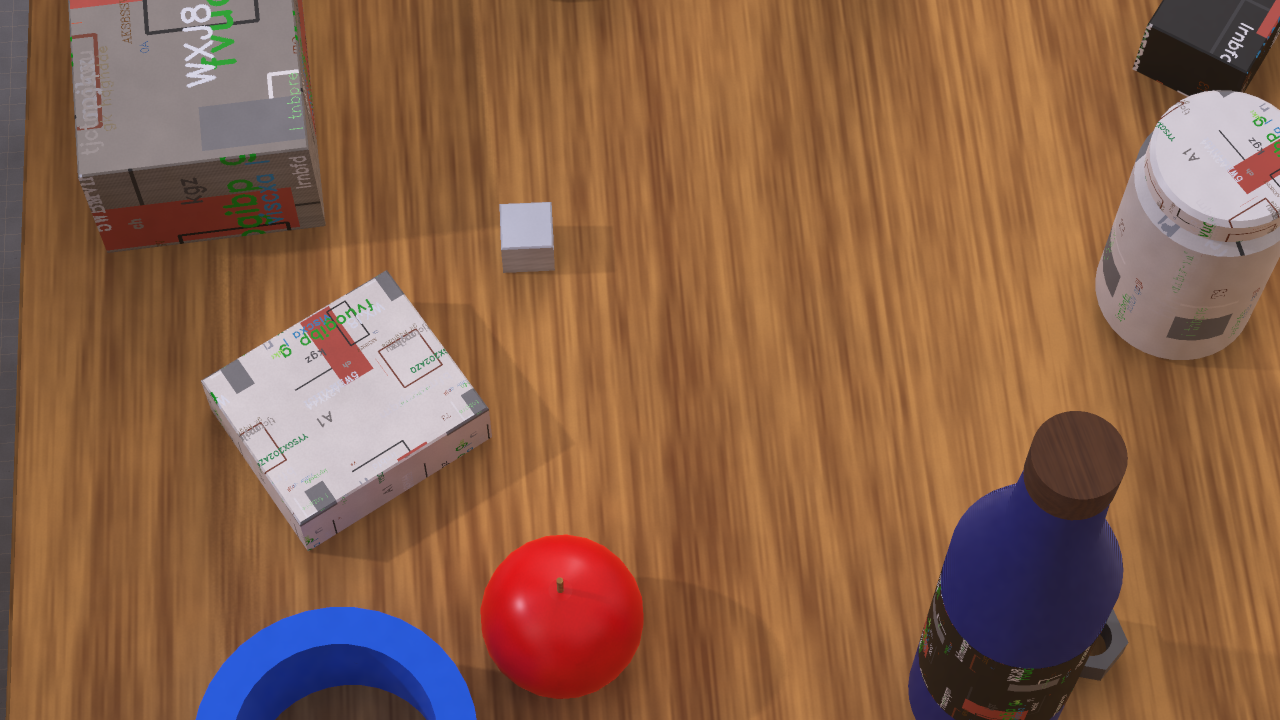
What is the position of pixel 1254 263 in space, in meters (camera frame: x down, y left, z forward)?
(-0.037, -0.237, 0.980)

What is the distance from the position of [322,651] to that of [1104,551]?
30.1cm

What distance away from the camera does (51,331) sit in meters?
1.061

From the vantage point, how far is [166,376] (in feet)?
3.453

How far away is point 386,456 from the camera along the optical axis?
1.005m

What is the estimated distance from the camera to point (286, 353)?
3.361 ft

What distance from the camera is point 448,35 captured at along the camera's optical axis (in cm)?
112.6

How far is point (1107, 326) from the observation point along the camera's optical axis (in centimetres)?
106.5

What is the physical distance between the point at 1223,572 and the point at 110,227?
478 millimetres

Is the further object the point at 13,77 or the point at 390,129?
the point at 13,77

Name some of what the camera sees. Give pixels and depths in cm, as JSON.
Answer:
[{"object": "jar", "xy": [1195, 227], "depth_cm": 96.1}, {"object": "box", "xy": [347, 409], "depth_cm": 101.4}]

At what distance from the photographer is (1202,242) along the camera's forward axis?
3.179 ft

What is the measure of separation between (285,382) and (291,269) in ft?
0.240

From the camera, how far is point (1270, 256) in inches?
38.70

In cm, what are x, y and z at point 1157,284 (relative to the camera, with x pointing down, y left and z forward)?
(-3.0, -20.5, 100.4)

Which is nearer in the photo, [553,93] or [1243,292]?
[1243,292]

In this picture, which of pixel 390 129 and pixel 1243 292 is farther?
pixel 390 129

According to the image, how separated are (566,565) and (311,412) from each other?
131 millimetres
